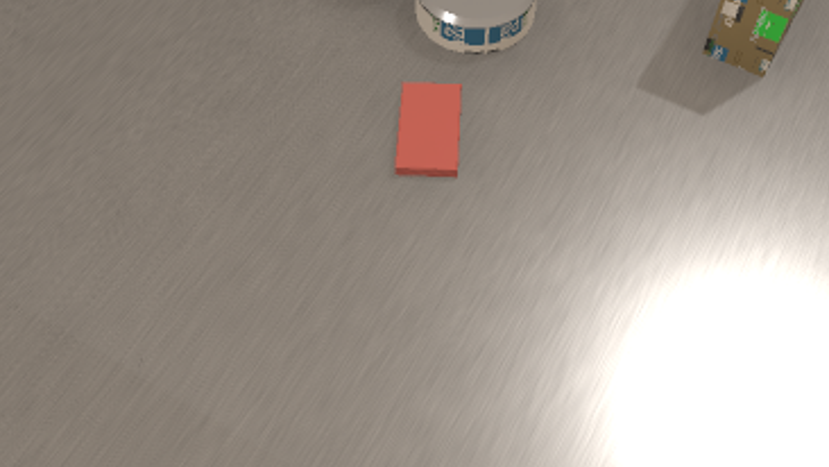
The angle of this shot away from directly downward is 31 deg.
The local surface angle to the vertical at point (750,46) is 0 deg.
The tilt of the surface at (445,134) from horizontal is 0 deg.
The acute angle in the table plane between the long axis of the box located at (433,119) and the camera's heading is 6 deg.
